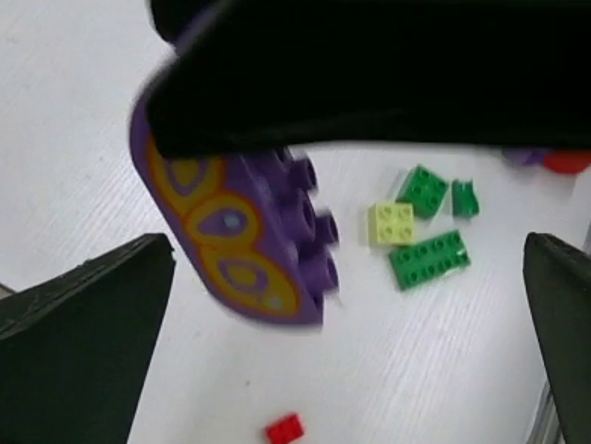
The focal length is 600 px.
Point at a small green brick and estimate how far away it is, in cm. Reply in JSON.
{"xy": [420, 262], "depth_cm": 47.3}
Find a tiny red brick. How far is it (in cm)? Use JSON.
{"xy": [282, 431], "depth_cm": 40.6}
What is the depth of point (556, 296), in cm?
12.5
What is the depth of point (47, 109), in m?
0.42
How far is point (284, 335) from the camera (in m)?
0.43
